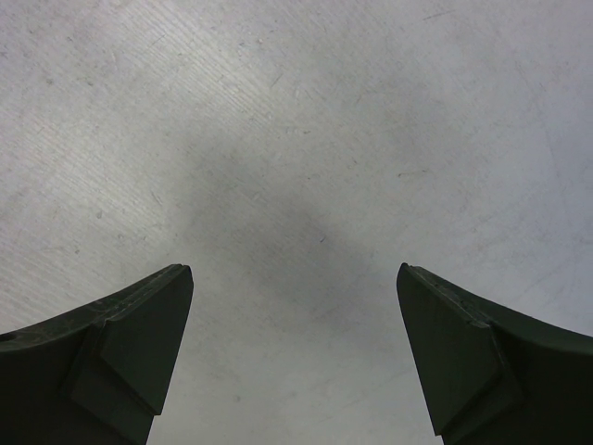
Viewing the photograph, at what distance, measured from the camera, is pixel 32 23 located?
0.189 metres

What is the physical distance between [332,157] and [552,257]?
20.3 cm

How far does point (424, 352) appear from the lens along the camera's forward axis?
117 mm

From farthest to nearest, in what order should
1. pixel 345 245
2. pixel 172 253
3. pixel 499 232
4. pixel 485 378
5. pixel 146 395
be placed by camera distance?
1. pixel 499 232
2. pixel 345 245
3. pixel 172 253
4. pixel 146 395
5. pixel 485 378

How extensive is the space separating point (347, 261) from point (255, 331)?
81 mm

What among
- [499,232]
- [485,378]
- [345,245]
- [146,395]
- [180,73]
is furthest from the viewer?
[499,232]

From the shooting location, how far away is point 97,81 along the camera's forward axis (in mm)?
200

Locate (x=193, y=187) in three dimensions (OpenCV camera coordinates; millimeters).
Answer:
(-62, -21, 223)

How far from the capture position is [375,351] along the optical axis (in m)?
0.278

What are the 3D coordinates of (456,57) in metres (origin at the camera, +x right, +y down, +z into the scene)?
(0.106, -0.107, 0.236)

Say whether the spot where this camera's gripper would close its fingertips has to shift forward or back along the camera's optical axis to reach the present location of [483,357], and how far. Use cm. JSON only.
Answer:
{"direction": "back", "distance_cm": 6.9}

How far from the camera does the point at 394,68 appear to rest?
23.0 cm

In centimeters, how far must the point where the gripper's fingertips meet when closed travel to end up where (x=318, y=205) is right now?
9.9

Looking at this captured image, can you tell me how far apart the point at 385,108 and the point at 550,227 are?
0.168m

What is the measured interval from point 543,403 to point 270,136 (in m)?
0.192

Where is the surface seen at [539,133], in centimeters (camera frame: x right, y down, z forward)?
(17.7, -6.3, 26.1)

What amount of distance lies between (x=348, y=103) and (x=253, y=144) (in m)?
0.066

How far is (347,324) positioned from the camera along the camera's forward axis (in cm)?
26.7

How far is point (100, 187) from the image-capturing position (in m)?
0.213

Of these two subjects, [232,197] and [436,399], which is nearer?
[436,399]

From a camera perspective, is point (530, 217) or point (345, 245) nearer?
point (345, 245)

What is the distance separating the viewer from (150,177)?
0.713 ft

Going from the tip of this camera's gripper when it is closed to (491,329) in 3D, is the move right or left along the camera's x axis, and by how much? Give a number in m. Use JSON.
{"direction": "right", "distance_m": 0.046}

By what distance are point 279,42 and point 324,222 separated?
11.4 cm

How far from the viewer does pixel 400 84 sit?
233 mm

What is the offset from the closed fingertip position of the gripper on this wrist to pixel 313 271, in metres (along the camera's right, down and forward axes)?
(0.016, 0.016, 0.103)

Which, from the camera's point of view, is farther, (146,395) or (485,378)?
(146,395)
